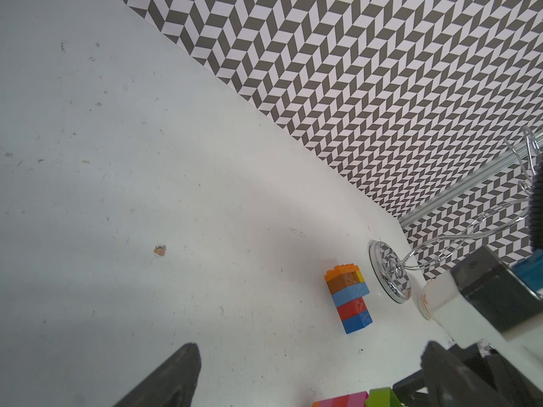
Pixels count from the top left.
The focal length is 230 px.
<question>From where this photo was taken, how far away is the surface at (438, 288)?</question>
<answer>0.127m</answer>
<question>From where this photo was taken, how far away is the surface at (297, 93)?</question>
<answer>0.523m</answer>
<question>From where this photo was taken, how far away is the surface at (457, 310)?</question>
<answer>0.112m</answer>
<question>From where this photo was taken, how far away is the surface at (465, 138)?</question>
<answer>0.637m</answer>
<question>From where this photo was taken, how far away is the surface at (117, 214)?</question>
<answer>0.218m</answer>
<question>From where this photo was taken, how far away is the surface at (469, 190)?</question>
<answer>0.759m</answer>
